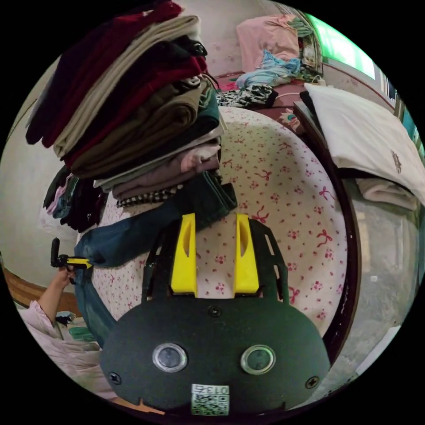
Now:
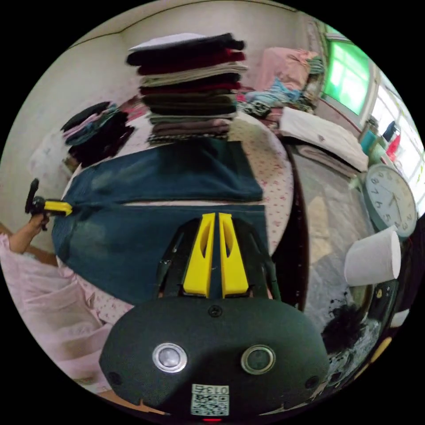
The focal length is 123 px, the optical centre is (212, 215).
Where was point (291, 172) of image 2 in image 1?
[345, 244]
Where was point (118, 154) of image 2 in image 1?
[101, 221]
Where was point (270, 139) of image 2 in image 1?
[299, 154]
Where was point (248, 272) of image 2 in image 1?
on the gripper
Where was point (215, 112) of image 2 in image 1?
[176, 144]
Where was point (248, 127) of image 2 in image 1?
[253, 136]
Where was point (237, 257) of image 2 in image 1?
moved
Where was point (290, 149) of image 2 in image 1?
[344, 187]
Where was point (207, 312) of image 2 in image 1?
on the gripper
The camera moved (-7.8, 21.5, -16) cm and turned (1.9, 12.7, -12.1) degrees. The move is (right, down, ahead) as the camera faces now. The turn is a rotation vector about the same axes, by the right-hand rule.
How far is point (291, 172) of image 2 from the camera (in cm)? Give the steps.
Match in image 1: (345, 244)
Lens distortion: too large to triangulate
Depth ~ 31.5 cm
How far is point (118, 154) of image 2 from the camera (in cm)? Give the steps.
Match in image 1: (101, 221)
Lens distortion: too large to triangulate
Depth ~ 44.1 cm
